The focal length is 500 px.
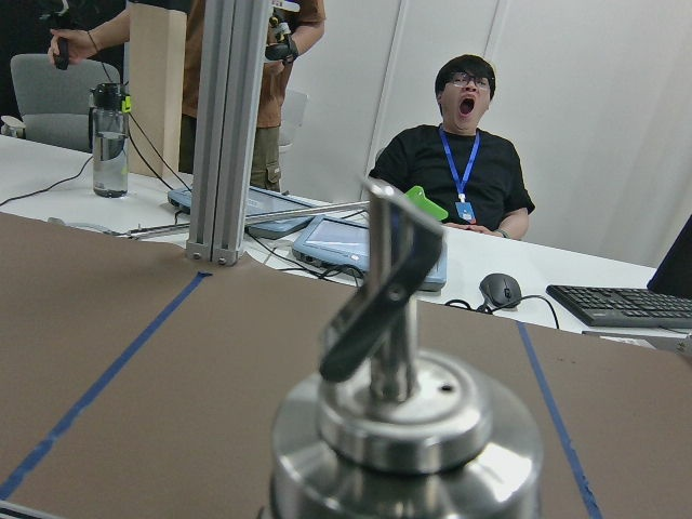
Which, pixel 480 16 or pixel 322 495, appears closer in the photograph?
pixel 322 495

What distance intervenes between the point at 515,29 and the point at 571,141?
1.894 feet

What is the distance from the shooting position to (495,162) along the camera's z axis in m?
1.650

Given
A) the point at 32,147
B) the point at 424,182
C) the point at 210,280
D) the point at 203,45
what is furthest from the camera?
the point at 424,182

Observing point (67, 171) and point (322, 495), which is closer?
point (322, 495)

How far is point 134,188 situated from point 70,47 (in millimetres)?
570

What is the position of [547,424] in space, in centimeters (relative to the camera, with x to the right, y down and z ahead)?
(18.4, 15.3, 45.9)

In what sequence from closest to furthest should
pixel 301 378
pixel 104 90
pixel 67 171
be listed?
pixel 301 378 < pixel 104 90 < pixel 67 171

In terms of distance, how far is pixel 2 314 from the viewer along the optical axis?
46.6 cm

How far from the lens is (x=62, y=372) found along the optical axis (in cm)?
40.9

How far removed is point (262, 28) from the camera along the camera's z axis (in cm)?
52.7

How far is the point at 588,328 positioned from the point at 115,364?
785mm

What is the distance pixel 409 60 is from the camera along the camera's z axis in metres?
2.314

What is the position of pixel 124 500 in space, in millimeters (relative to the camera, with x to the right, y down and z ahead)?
(-140, 152, 314)

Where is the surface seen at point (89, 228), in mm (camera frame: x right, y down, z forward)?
(-465, -53, 901)

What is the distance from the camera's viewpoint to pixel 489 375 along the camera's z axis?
518mm

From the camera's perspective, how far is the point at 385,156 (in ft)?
5.588

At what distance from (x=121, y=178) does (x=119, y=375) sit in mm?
776

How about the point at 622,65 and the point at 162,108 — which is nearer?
the point at 162,108

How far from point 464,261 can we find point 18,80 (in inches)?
79.80

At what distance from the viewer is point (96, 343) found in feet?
1.483

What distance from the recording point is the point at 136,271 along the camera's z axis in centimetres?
58.3

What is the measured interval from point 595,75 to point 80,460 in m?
2.517
